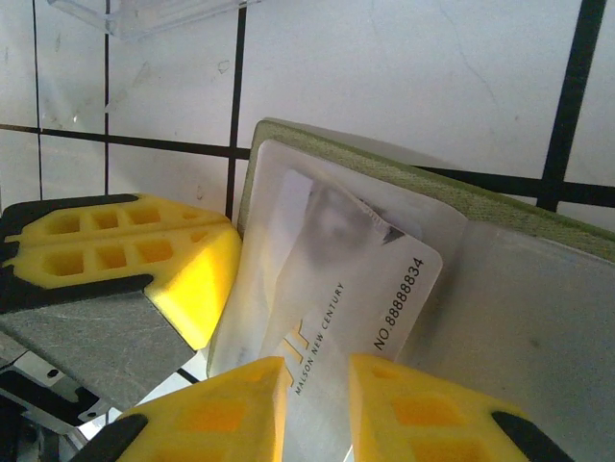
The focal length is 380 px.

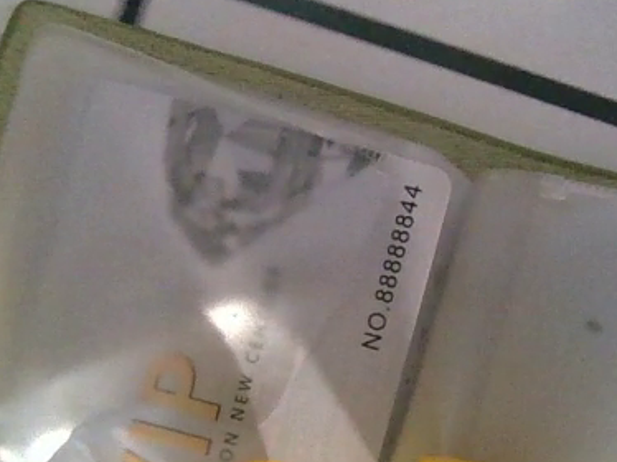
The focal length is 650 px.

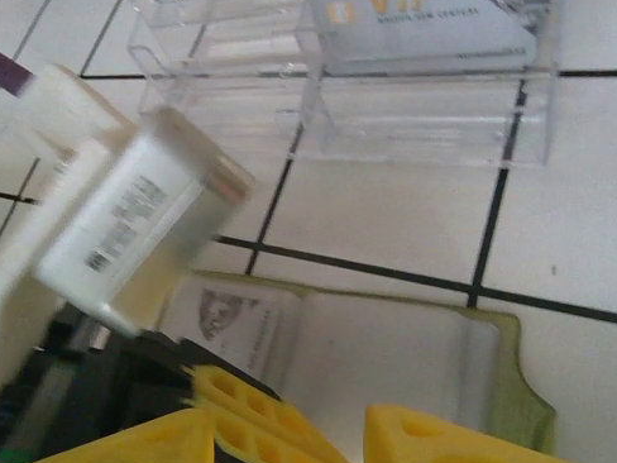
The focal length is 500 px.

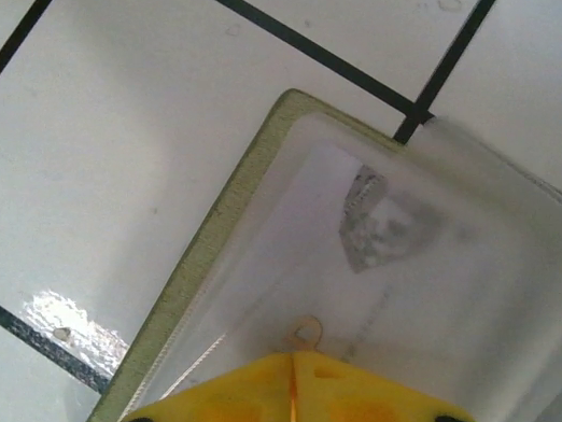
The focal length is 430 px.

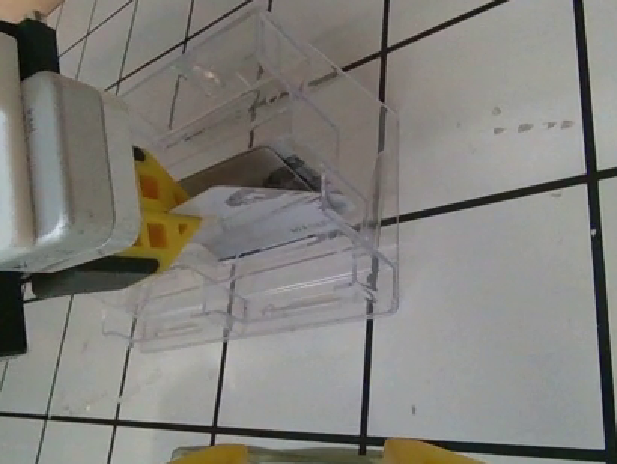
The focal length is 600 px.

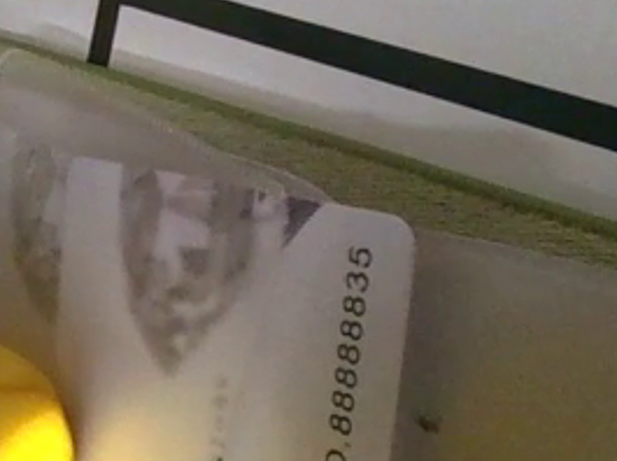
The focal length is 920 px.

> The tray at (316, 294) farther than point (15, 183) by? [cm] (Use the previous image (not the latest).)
The tray at (316, 294) is farther by 17 centimetres.
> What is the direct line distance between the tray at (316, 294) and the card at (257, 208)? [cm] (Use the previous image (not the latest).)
That's roughly 7 centimetres.
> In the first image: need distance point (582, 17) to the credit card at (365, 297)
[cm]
Roughly 7 centimetres.
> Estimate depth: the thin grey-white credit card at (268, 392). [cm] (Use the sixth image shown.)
Roughly 9 centimetres from the viewpoint.
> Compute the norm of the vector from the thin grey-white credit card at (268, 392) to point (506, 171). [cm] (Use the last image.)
The distance is about 3 centimetres.
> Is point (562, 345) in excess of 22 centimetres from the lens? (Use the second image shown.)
No.
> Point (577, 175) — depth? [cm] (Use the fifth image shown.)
23 centimetres from the camera.
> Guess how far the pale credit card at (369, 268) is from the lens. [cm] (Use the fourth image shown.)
It's 10 centimetres away.
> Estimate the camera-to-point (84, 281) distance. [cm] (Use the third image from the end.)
11 centimetres or so.
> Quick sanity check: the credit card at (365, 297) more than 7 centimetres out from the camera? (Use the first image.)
Yes.
